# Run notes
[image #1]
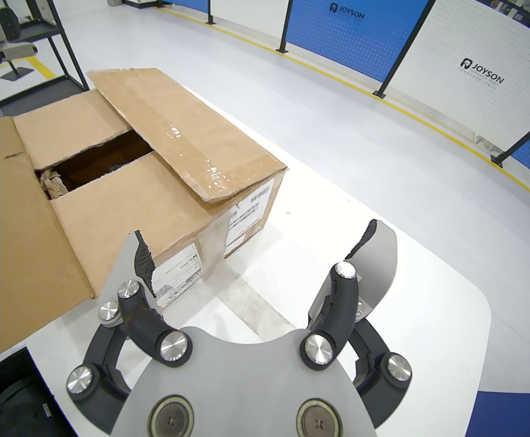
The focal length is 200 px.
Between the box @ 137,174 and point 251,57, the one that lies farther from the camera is point 251,57.
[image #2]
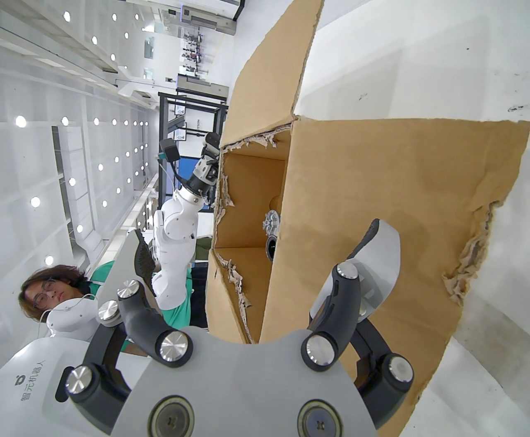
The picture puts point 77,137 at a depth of 157.7 in.
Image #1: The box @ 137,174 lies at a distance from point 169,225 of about 3.0 in.
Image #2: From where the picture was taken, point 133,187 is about 231.7 in away.
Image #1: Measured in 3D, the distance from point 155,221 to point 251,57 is 117.0 in.
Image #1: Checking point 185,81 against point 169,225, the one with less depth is point 169,225.
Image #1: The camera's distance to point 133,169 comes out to 8.7 in.
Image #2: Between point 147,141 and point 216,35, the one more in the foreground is point 216,35.
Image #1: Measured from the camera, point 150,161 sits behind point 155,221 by 1.5 in.
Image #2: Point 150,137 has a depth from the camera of 223.2 in.
